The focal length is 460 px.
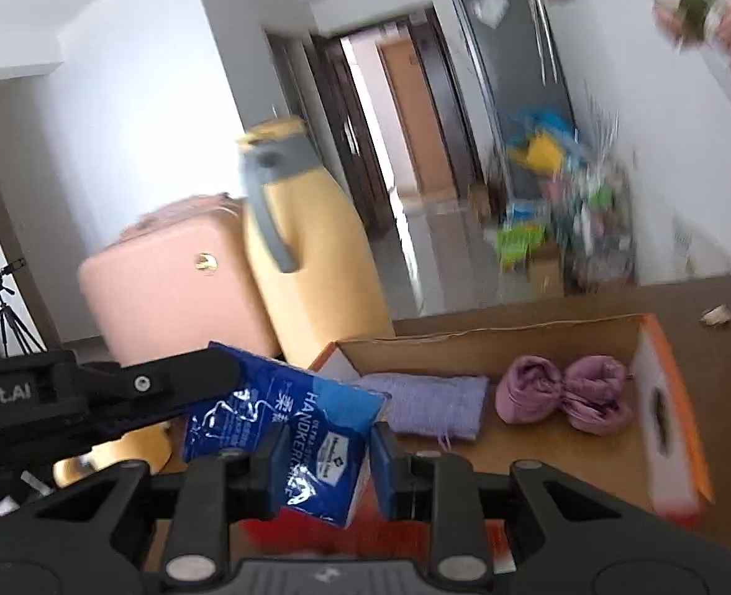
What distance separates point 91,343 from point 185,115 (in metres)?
2.23

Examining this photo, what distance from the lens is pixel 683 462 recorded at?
0.715ft

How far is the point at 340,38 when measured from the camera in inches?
162.01

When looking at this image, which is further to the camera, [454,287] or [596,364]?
[454,287]

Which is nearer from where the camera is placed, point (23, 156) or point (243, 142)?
point (243, 142)

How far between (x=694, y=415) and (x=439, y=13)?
14.826 ft

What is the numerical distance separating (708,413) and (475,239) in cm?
331.2

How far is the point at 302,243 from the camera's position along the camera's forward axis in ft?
1.53

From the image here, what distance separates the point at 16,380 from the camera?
0.10 meters

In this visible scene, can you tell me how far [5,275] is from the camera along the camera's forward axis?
1.97 meters

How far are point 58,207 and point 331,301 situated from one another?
3726 mm

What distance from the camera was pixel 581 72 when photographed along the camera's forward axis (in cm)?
201.6

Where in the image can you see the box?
(664, 404)

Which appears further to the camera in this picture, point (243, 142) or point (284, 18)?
point (284, 18)

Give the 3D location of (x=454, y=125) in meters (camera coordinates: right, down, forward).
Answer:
(0.889, -1.686, 4.280)

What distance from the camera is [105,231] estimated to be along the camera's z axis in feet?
10.30

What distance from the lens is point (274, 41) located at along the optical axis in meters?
3.23

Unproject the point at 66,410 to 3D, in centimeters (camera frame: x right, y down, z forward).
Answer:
(-8.1, 3.0, 10.4)
